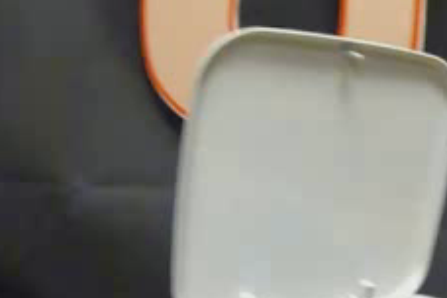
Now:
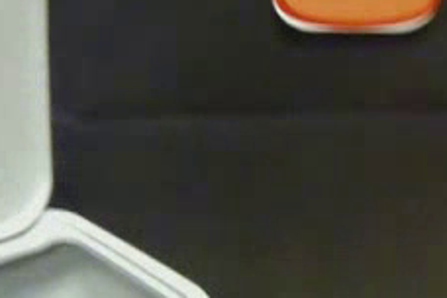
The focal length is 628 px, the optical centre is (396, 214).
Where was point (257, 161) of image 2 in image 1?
out of view
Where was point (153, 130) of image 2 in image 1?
out of view
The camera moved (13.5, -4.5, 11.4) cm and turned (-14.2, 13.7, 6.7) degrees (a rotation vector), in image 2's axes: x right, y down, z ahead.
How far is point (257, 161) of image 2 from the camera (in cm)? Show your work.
Match in image 1: out of view, so can't triangulate
Estimated depth ~ 52.5 cm
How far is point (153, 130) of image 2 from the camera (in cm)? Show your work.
Match in image 1: out of view, so can't triangulate
Estimated depth ~ 48.8 cm
